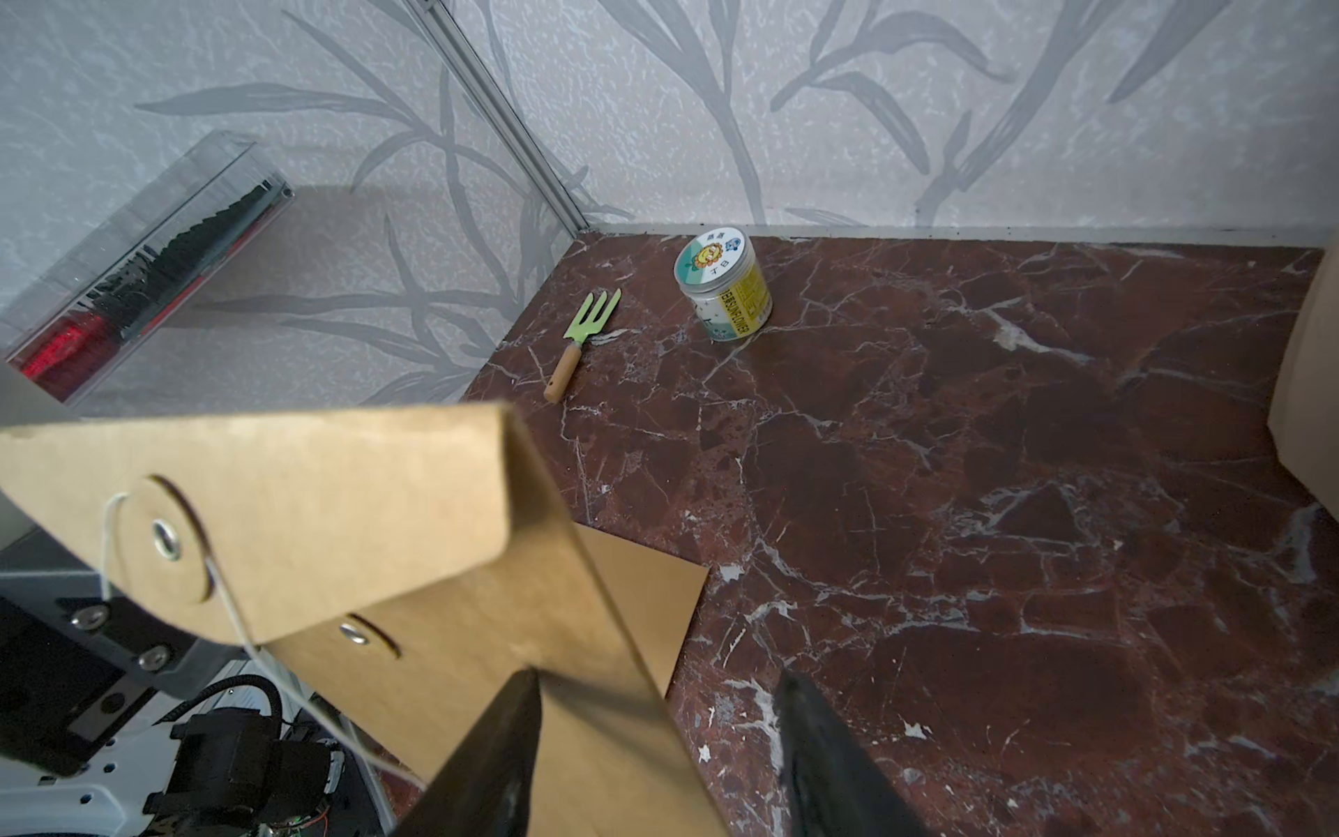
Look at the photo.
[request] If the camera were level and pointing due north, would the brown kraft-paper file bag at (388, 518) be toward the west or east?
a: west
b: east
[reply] a
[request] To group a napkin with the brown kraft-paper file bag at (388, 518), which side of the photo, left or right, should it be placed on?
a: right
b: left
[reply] b
